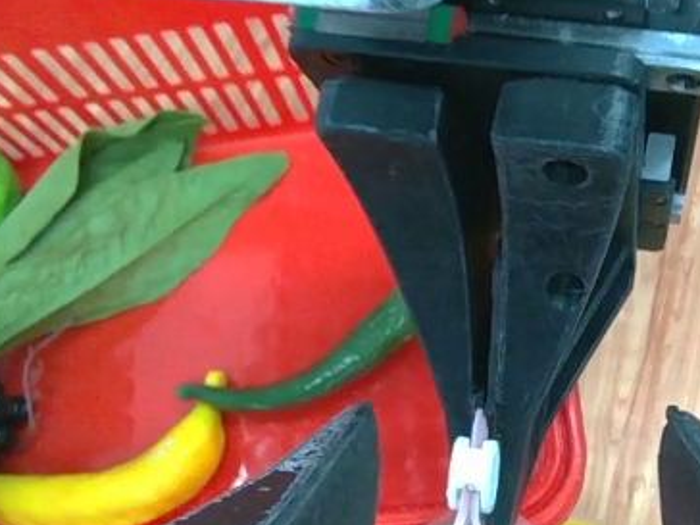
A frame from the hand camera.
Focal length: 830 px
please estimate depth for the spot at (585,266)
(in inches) 6.0 in
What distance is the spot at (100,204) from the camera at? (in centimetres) 53.5 cm
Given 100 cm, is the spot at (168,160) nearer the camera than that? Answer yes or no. yes
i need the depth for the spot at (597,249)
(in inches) 5.8 in
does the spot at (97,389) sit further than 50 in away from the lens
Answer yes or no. no
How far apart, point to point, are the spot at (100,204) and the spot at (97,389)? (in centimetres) 11.1 cm
